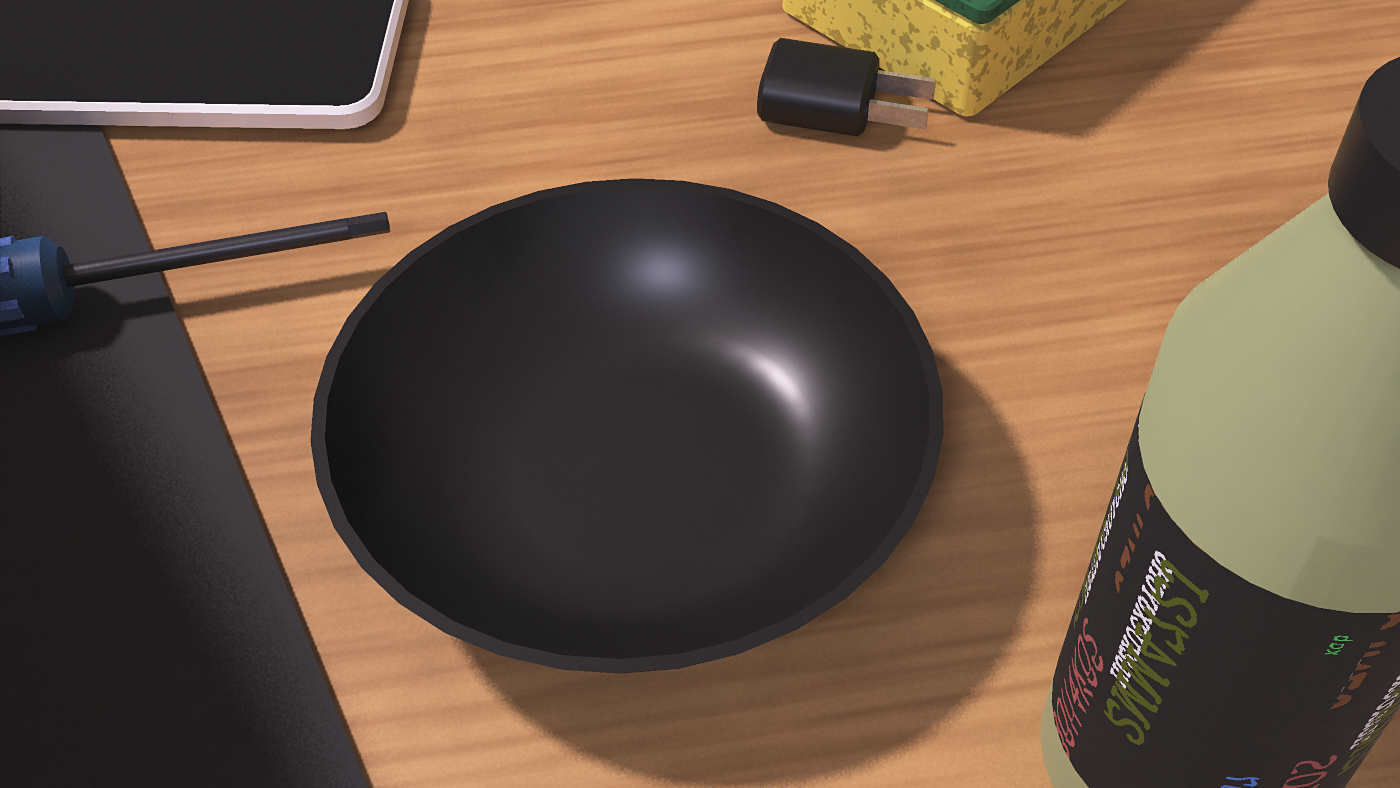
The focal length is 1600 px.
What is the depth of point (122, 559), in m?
0.352
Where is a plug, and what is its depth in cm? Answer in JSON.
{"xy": [835, 89], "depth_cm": 43.1}
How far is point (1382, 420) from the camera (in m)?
0.209
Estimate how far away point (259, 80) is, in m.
0.442
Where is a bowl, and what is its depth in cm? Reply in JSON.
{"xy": [627, 425], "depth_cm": 37.2}
